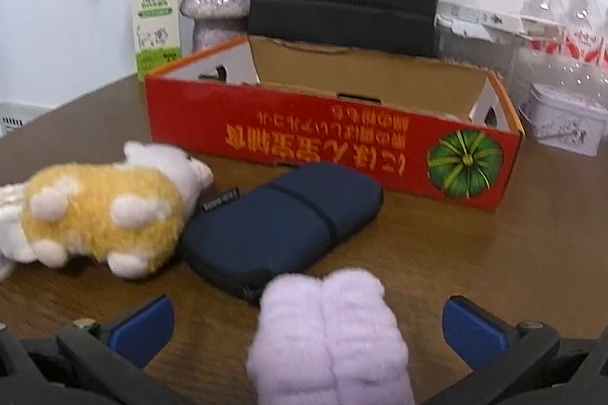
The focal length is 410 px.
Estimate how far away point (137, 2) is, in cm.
51.5
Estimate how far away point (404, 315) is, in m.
0.218
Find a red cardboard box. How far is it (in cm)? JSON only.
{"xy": [430, 127], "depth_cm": 29.2}
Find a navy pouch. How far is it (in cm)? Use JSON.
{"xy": [291, 220], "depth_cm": 23.9}
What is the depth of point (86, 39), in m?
0.784
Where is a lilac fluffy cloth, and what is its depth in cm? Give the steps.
Location: (328, 348)
Opposite edges: (256, 334), (407, 349)
Span in pixels = √((407 − 256)² + (349 − 334)²) = 152 px
Real span ≈ 5.9 cm
Distance from the camera = focal length × real span ÷ span in pixels = 410 × 5.9 ÷ 152 = 15.9 cm
